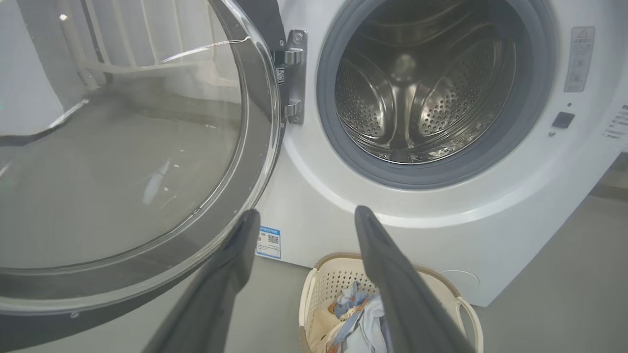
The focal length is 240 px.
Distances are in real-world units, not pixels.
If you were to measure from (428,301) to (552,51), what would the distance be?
1.286 ft

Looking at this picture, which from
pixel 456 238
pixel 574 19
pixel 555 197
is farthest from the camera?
pixel 456 238

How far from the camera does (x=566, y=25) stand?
0.270m

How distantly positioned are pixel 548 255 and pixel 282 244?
0.790 m

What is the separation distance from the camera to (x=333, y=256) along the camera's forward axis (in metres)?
0.489

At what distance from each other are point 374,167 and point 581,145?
0.288 meters

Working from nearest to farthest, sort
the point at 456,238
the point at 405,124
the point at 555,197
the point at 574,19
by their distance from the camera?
1. the point at 574,19
2. the point at 555,197
3. the point at 456,238
4. the point at 405,124

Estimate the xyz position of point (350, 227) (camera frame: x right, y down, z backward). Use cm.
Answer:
(7.4, 11.2, -48.9)

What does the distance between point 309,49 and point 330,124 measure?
118 mm

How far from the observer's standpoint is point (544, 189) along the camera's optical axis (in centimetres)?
36.5

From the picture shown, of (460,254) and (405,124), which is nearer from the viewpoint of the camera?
(460,254)

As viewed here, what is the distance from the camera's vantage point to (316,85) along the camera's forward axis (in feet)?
1.213

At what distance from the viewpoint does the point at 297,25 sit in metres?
0.327

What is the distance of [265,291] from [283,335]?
0.335 feet

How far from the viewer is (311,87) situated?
37.1cm

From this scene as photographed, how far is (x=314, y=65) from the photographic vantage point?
0.353 metres

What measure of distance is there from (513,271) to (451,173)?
0.254m

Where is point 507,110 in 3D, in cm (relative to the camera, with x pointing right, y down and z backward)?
(28.1, -8.9, -34.5)

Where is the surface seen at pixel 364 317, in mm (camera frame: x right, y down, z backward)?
(89, 256, -422)

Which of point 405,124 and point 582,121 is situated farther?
point 405,124

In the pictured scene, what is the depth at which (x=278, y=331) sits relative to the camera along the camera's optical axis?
0.481m

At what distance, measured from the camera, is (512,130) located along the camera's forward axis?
344 mm

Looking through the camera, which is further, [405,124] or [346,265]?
[405,124]
